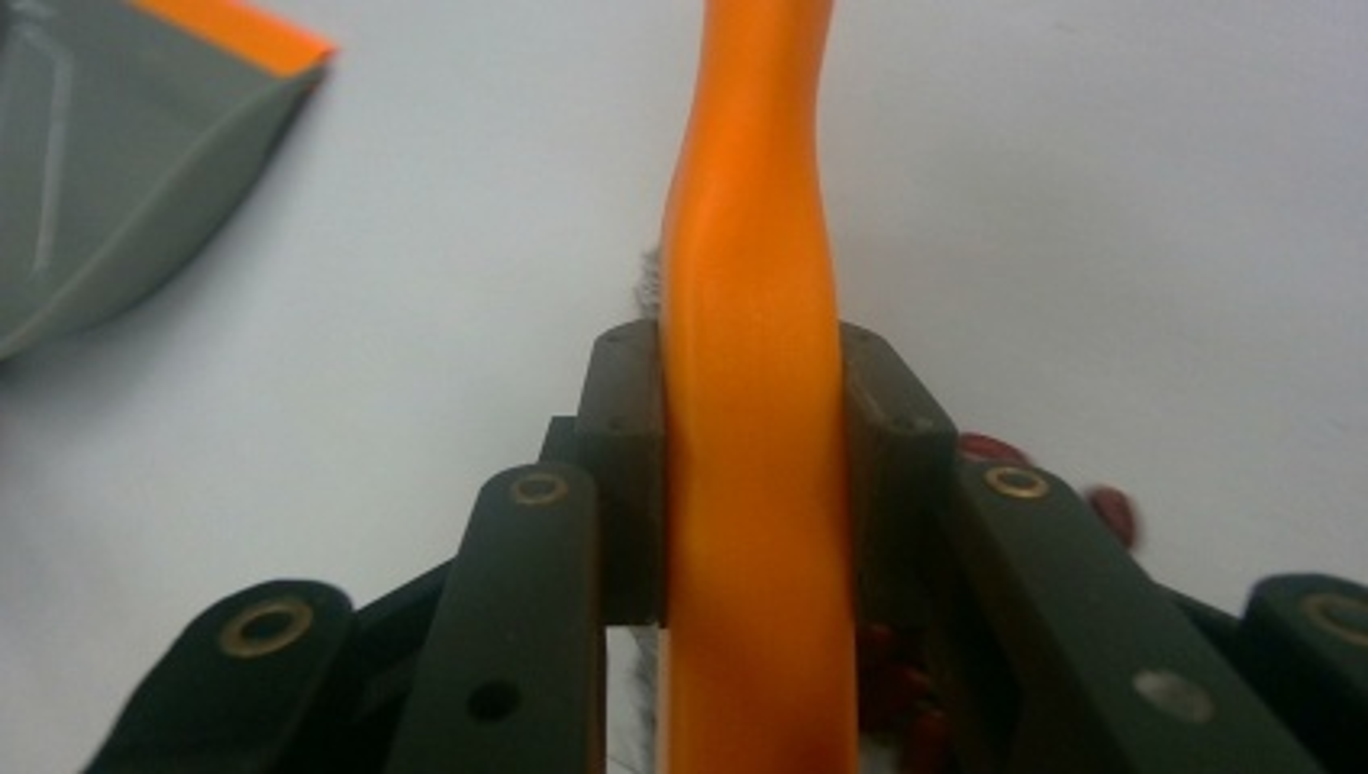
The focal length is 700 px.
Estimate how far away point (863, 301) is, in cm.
14.4
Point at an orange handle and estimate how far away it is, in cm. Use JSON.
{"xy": [756, 669], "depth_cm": 7.9}
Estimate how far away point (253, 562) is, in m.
0.193
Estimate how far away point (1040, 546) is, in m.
0.063
